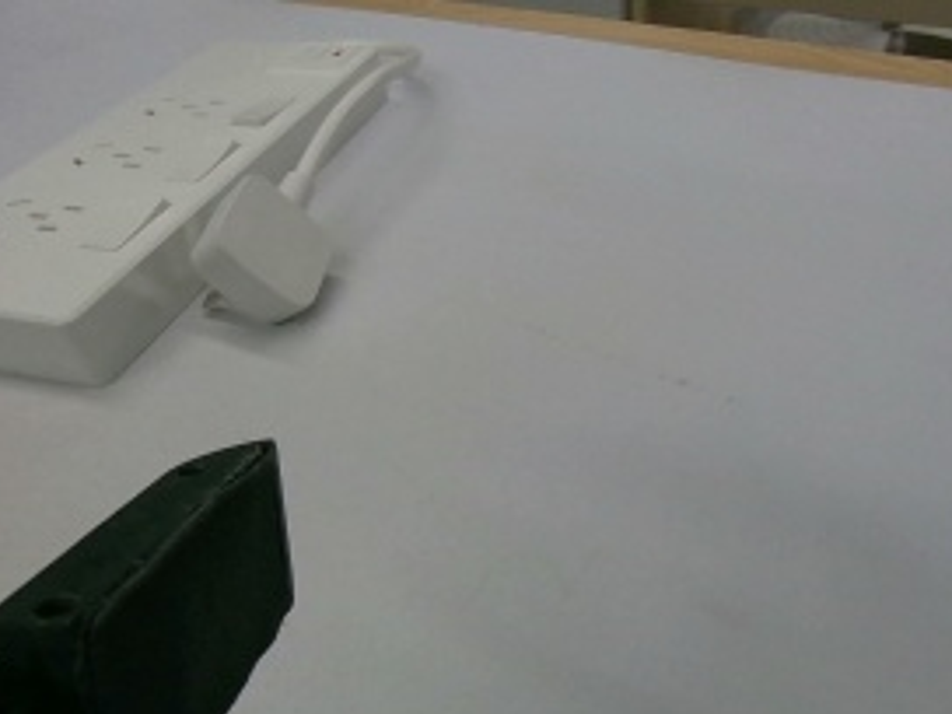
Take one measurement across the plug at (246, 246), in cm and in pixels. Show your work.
Physical size ≈ 3.6 cm
Endpoints: (214, 214), (305, 305)
Apparent size = sqrt((305 - 214)^2 + (305 - 214)^2) = 129 px
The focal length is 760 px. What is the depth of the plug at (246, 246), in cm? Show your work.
Depth = focal length * physical size / apparent size = 760 * 3.6 / 129 = 21.2 cm
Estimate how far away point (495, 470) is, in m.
0.192
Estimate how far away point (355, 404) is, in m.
0.213
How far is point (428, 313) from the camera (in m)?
0.242
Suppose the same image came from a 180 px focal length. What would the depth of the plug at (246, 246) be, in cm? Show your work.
Depth = focal length * physical size / apparent size = 180 * 3.6 / 129 = 5.0 cm
